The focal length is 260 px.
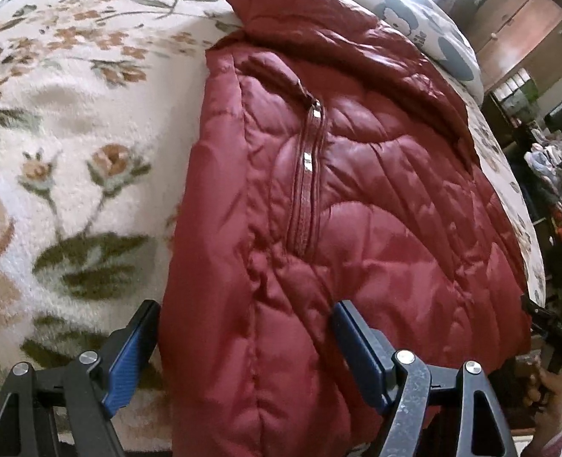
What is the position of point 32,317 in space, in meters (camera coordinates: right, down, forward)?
(-0.117, 0.043, 0.078)

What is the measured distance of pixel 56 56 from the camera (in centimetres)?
14.3

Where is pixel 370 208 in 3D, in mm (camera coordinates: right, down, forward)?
(57, -13, 160)

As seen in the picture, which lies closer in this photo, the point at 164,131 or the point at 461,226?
the point at 164,131

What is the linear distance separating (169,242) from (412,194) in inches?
6.80

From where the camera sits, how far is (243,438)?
0.070 m

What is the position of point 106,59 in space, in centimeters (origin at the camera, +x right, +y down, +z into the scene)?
(-15.4, -16.0, 16.5)

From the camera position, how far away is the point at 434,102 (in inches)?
10.59

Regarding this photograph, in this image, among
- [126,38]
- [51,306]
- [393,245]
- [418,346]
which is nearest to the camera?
[51,306]

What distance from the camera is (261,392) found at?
0.084 meters

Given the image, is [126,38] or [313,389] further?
[126,38]

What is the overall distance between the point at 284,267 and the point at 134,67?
21.4 cm

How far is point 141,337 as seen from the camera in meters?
0.082

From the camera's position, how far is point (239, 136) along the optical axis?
0.120 metres

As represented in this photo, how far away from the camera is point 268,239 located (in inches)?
4.55

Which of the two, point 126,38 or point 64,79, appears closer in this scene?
point 64,79

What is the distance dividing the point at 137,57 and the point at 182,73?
0.052m

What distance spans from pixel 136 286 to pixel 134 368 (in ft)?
0.153

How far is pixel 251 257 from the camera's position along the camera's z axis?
0.344 ft

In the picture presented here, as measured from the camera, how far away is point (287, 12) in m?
0.214

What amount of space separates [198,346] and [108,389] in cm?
3.4

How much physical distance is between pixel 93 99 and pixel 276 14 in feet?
0.668

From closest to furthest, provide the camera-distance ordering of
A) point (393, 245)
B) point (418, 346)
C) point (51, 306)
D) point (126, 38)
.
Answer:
1. point (51, 306)
2. point (418, 346)
3. point (393, 245)
4. point (126, 38)
